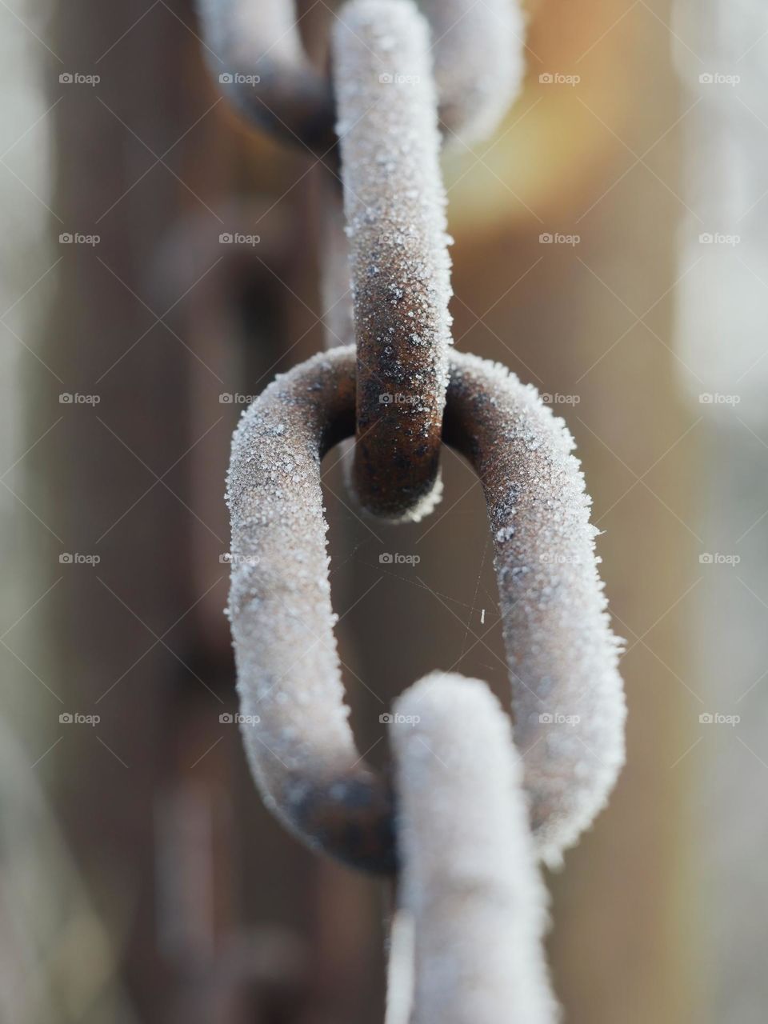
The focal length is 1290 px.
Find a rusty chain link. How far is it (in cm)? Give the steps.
Pixel: (526, 590)
Edge pixels: (326, 357), (551, 860)
Size in the image = sqrt((551 - 326)**2 + (860 - 357)**2) = 551 px
Actual size ~ 4.5 cm
Depth = focal length * actual size / size in the image = 1290 * 4.5 / 551 = 10.5 cm
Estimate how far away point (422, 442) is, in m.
0.117
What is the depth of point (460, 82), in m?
0.139
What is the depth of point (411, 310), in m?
0.110
